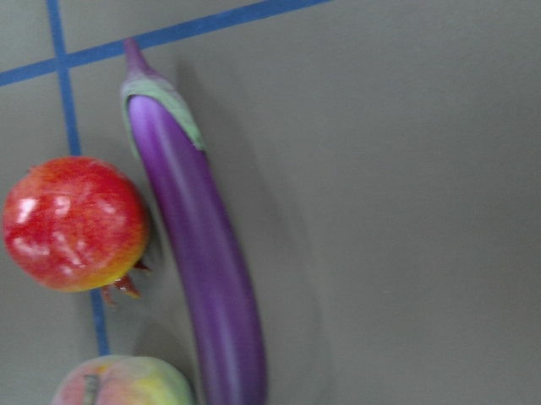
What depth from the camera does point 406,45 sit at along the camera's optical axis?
0.220 metres

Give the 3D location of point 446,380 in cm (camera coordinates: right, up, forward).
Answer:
(10.2, -10.5, 22.5)

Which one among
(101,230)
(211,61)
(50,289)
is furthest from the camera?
(50,289)

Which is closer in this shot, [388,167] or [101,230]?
[101,230]

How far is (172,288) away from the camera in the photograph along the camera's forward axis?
267 mm

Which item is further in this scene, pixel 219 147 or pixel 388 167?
pixel 219 147

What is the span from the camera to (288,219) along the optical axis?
0.800 ft

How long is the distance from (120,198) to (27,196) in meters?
0.045

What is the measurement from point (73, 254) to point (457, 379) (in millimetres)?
224

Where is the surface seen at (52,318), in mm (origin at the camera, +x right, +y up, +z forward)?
(-166, -90, 296)

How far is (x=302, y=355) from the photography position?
24.7 centimetres

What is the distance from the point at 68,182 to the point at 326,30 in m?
0.169

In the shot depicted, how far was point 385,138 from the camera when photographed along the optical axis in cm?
22.6

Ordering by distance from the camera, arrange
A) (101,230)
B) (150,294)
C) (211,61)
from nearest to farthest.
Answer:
1. (101,230)
2. (211,61)
3. (150,294)

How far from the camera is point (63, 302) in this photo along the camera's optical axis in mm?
292

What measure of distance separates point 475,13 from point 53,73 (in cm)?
27.7

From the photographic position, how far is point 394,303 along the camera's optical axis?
0.230m

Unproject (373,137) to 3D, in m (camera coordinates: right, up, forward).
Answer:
(0.060, 0.037, 0.228)

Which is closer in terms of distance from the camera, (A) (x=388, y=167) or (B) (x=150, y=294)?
(A) (x=388, y=167)

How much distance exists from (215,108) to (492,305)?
0.201 meters

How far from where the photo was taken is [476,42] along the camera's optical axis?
0.211 metres

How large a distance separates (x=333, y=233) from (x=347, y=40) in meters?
0.114

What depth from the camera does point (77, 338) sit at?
29.1cm
